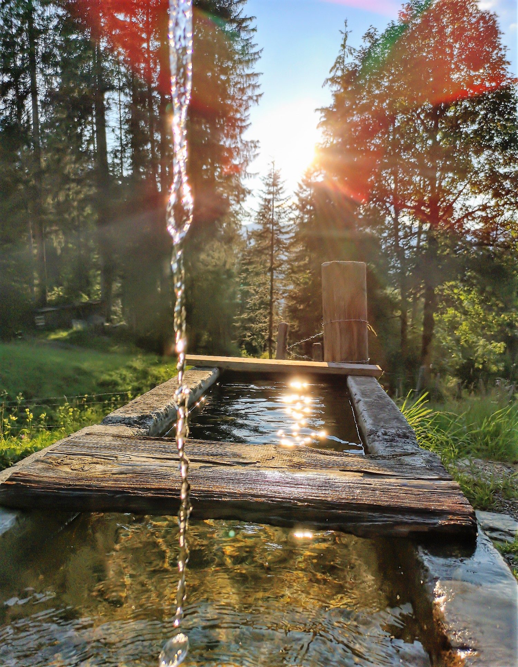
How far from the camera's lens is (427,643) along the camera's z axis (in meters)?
1.28

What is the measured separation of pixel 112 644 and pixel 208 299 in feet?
45.2

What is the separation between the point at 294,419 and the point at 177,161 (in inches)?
87.9

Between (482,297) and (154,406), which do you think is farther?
(482,297)

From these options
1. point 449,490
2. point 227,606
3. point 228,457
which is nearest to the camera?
point 227,606

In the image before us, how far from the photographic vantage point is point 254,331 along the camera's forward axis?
20391mm

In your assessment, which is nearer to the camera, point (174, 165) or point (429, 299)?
point (174, 165)

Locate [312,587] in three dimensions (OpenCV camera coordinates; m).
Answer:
(0.20, 0.94, 1.61)

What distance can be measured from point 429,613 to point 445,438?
343 cm

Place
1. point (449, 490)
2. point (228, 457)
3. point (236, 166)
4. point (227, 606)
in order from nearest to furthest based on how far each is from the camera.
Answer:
1. point (227, 606)
2. point (449, 490)
3. point (228, 457)
4. point (236, 166)

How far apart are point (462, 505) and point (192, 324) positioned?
13.6 m

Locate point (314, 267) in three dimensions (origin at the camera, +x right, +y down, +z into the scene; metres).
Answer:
(2.00, -2.37, 15.45)

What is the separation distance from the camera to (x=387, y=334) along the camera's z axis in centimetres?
1452

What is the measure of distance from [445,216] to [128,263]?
33.4ft

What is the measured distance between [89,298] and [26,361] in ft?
32.0

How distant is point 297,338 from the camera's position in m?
16.2

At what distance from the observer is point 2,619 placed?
1438mm

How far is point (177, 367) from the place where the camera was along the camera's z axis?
2.22 metres

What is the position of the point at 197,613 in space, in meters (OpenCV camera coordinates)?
(-0.21, 0.96, 1.48)

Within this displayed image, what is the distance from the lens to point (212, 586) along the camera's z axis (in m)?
1.62

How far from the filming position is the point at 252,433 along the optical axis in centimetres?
330

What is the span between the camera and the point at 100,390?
36.0ft

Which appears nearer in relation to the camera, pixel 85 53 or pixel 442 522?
pixel 442 522
